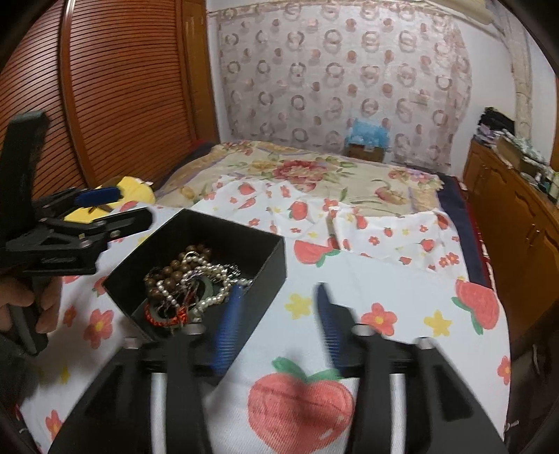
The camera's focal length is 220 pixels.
direct distance the surface at (129, 300)–the surface at (261, 60) ... 211 centimeters
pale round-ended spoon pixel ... Not in the image
